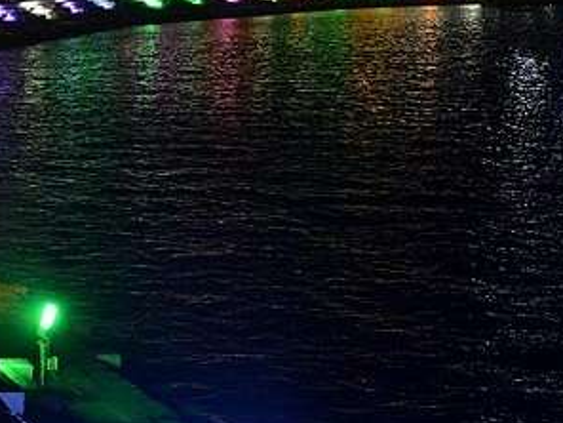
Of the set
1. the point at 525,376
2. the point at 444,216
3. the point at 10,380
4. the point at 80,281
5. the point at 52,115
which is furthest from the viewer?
the point at 52,115

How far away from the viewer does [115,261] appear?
944 inches

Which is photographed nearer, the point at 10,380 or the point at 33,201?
the point at 10,380

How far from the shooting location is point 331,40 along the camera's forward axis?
6750cm

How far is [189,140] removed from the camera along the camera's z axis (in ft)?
123

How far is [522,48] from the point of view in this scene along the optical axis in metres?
65.8

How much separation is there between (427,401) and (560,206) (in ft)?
41.0

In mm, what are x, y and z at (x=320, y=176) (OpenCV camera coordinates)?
(719, -650, 32760)

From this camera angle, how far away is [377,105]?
146 feet

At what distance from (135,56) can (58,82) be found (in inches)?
385

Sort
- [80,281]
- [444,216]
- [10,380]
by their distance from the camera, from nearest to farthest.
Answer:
[10,380] → [80,281] → [444,216]

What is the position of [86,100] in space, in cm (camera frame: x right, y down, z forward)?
(-489, -279, 4426)

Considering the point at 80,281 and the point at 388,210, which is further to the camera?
the point at 388,210

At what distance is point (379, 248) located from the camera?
25.4 metres

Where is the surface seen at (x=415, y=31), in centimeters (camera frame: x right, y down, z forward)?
(558, -748, 7380)

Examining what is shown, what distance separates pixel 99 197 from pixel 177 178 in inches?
121

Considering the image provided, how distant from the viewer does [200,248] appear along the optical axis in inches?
991

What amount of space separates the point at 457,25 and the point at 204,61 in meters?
24.6

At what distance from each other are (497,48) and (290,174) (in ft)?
111

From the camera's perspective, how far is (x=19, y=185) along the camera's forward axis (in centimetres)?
3059

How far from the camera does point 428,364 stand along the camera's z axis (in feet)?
62.6

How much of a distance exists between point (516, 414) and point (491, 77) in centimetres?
3659
